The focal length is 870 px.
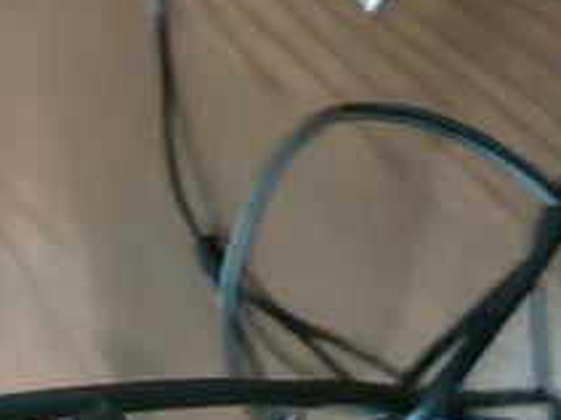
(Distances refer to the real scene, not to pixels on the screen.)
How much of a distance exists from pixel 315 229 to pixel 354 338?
0.157 ft

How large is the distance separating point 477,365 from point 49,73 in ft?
1.205

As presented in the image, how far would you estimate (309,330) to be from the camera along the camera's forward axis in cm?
38.1

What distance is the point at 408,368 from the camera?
0.329 m

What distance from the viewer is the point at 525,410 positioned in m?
0.282

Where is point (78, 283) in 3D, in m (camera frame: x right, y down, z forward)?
(-0.119, 0.044, 0.585)

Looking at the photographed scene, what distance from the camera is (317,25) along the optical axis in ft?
1.128

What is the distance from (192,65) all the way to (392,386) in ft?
0.606

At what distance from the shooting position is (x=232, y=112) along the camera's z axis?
405 mm

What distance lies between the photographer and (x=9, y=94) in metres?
0.630

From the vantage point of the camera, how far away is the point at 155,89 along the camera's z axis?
461mm

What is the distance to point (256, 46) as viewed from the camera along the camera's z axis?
0.381m

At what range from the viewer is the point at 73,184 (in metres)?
0.566

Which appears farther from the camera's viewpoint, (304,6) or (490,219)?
(304,6)

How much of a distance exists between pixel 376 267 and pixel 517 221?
7.6 cm

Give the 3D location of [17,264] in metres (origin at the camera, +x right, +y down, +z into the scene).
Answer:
(-0.177, 0.037, 0.671)

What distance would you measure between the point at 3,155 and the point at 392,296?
1.323 ft

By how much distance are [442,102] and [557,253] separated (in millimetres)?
68

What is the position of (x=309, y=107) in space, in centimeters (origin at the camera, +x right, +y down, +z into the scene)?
(1.3, -4.2, 35.7)
